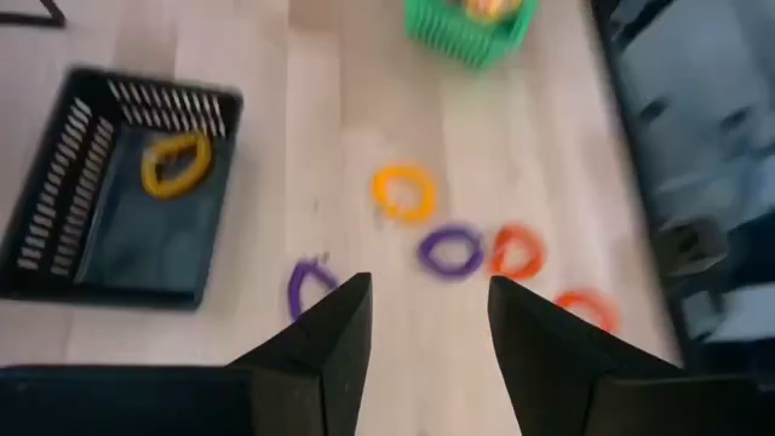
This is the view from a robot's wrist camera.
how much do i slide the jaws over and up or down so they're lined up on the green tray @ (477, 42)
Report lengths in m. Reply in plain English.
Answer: Jog 0.069 m to the right and 0.088 m up.
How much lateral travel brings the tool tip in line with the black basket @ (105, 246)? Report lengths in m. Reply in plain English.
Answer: 0.215 m to the left or so.
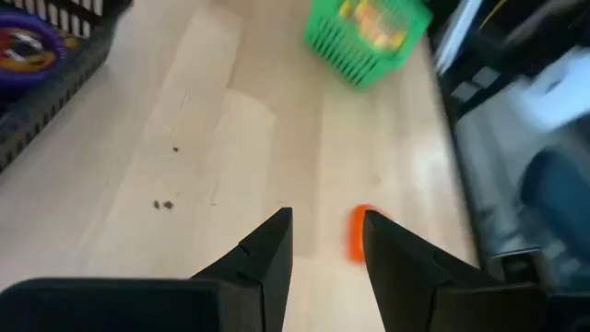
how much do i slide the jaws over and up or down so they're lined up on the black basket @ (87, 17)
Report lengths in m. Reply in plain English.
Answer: Jog 0.158 m to the left and 0.084 m up.
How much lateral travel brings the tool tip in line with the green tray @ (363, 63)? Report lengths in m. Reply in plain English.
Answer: 0.060 m to the right or so.
